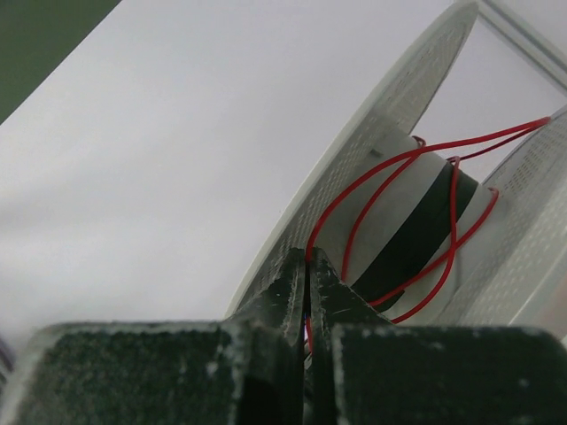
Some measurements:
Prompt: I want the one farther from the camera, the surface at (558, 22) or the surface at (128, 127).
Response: The surface at (128, 127)

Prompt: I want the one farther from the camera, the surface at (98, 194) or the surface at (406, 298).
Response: The surface at (98, 194)

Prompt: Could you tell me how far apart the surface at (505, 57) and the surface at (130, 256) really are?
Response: 74.0 cm

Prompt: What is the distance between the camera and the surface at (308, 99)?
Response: 66.3 cm

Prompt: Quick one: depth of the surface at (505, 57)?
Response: 63.3 cm

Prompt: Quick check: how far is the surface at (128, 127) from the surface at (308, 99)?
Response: 32.5 cm

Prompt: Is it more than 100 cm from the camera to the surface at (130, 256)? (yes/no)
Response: No

